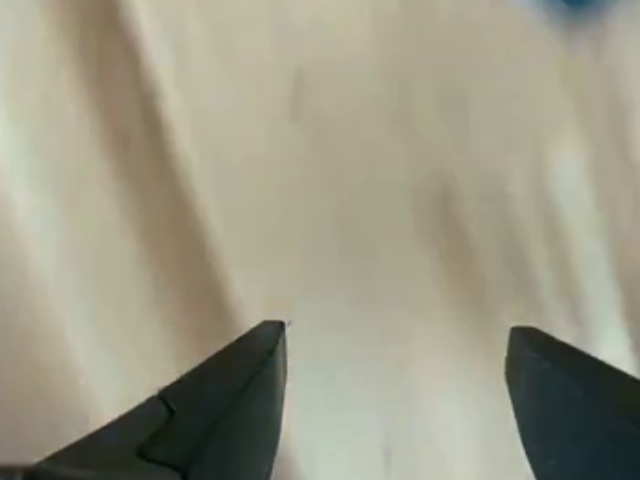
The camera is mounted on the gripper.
Looking through the camera, point (140, 2) is about 5.3 inches away.
The picture puts point (535, 168) at a depth of 5.2 inches.
Of point (2, 71) and point (564, 382), the one sitting further away is point (2, 71).
Point (22, 219) lies at roughly 5.6 inches from the camera.
